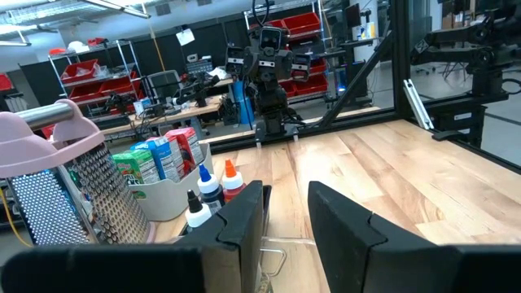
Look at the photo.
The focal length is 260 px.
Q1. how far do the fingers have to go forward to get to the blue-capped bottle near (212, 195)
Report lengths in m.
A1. 0.230 m.

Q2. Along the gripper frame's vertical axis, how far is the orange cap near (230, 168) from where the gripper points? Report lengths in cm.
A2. 9.3 cm down.

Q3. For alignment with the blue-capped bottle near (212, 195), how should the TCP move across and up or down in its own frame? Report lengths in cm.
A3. 8.1 cm to the left, 13.3 cm down.

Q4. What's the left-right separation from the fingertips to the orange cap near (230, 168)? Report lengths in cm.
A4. 5.5 cm to the left.

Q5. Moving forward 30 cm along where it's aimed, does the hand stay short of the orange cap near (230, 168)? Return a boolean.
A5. False

